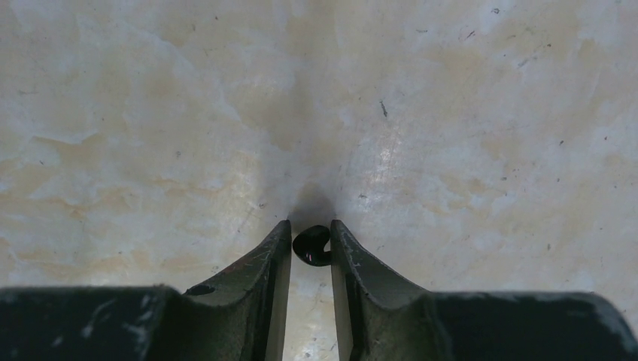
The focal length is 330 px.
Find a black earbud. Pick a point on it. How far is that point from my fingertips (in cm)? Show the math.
Where the fingertips would meet: at (310, 227), depth ~ 14.9 cm
Black earbud: at (308, 244), depth ~ 15.0 cm
Ahead = object depth - fingertip depth = 15.0 - 14.9 = 0.1 cm
Right of the fingertips ~ -0.1 cm
Down from the fingertips ~ 0.8 cm
Straight-line distance = sqrt(ahead**2 + right**2 + down**2) = sqrt(0.1**2 + (-0.1)**2 + 0.8**2) = 0.8 cm
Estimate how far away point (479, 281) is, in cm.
16.8
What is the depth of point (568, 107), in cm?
14.0
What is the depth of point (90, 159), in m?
0.137
